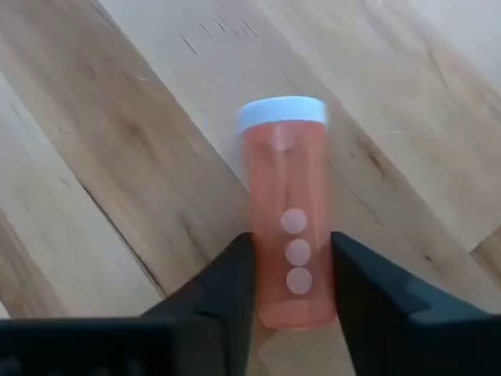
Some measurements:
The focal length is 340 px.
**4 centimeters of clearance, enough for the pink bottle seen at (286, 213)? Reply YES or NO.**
YES.

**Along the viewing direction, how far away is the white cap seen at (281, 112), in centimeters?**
Approximately 9.2 centimeters.

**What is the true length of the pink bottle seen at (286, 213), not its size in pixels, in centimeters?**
Approximately 6.2 centimeters.

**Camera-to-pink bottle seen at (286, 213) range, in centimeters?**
Approximately 9.2 centimeters.

